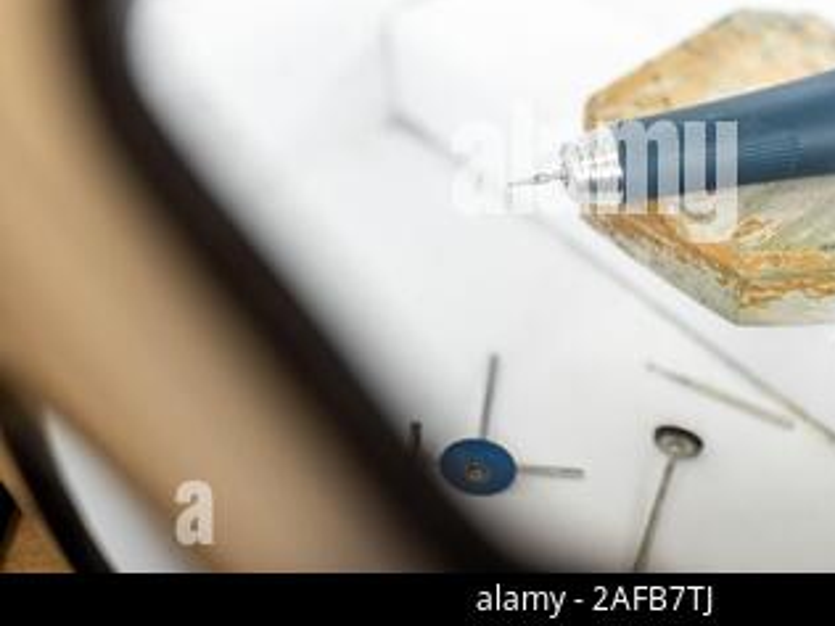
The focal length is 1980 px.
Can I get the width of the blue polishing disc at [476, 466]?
That'd be about 19 mm.
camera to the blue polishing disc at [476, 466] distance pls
It's roughly 504 mm from the lens.
